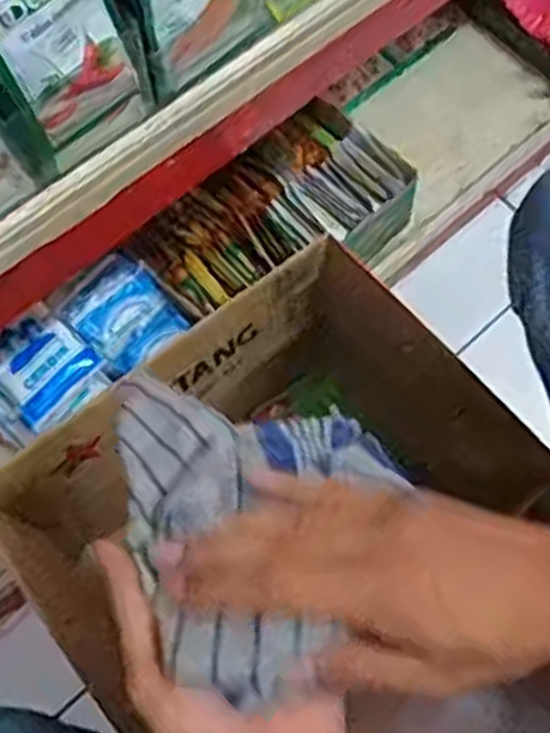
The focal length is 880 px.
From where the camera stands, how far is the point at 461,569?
15.40 inches

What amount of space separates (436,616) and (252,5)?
31.7cm

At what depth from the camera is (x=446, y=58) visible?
96.2cm

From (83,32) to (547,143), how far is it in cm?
70.1

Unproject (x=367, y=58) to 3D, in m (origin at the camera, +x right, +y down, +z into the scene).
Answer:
(0.105, -0.350, 0.958)

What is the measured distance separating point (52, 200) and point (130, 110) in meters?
0.061

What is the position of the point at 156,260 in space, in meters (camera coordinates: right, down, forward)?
(-0.107, -0.098, 0.796)

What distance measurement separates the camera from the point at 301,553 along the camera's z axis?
38.8cm

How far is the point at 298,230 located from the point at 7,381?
0.290m

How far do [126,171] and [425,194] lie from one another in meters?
0.552

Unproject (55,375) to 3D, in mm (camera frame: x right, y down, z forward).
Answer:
(-184, 5, 752)

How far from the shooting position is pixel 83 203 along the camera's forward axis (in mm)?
451

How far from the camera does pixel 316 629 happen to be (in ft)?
1.241

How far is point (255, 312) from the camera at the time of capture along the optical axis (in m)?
0.675

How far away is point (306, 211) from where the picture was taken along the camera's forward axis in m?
0.823

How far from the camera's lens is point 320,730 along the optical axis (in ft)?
1.263

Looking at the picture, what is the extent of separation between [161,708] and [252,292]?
1.144 ft

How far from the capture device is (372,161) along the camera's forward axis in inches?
32.76
